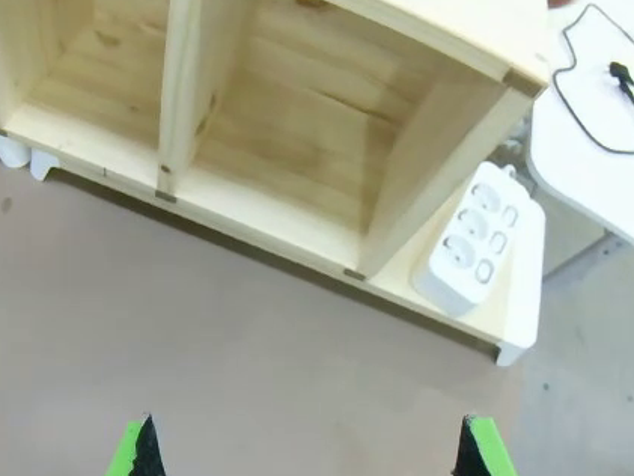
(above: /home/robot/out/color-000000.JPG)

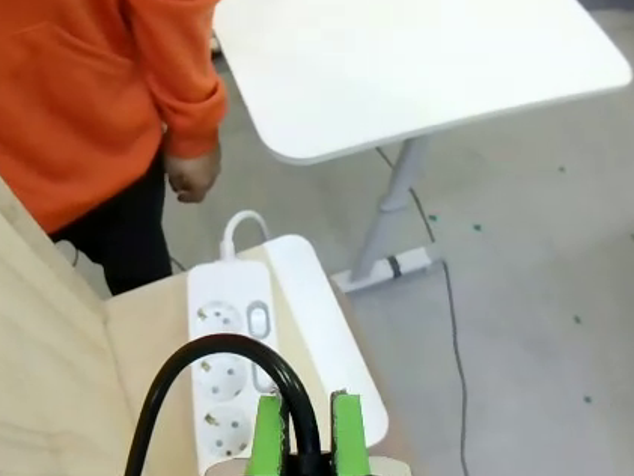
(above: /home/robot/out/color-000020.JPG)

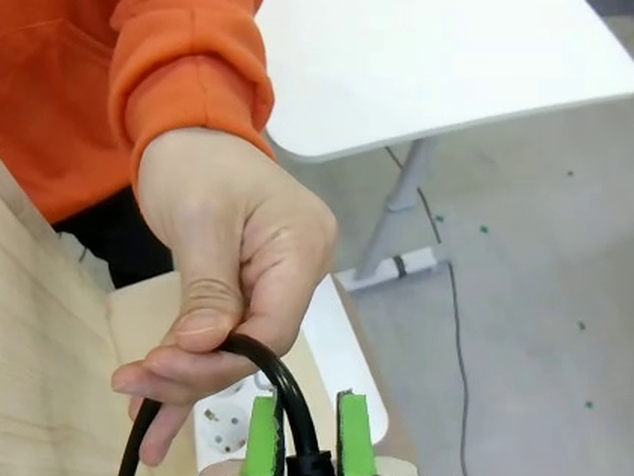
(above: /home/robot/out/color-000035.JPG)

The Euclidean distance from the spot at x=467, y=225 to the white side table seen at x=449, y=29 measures 96cm.
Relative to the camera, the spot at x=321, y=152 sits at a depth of 61cm.
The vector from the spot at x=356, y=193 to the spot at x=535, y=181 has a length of 61cm.
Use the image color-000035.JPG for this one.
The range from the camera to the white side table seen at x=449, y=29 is 72cm.
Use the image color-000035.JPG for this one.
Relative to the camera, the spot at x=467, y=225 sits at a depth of 160cm.
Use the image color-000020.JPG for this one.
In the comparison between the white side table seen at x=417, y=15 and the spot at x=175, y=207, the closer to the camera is the white side table seen at x=417, y=15.
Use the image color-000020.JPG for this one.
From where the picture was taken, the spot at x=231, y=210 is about 156cm away.
